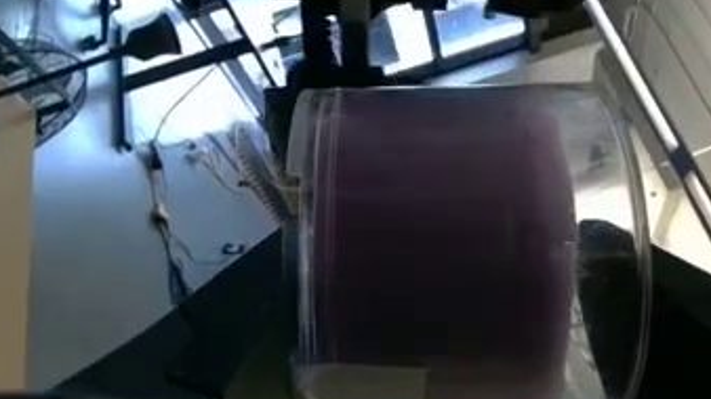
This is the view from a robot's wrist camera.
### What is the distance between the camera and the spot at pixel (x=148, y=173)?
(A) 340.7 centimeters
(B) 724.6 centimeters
(A) 340.7 centimeters

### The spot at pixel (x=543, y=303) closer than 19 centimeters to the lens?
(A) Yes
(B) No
(A) Yes

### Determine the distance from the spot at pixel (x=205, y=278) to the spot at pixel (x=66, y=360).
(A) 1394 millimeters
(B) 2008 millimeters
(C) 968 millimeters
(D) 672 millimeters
(A) 1394 millimeters

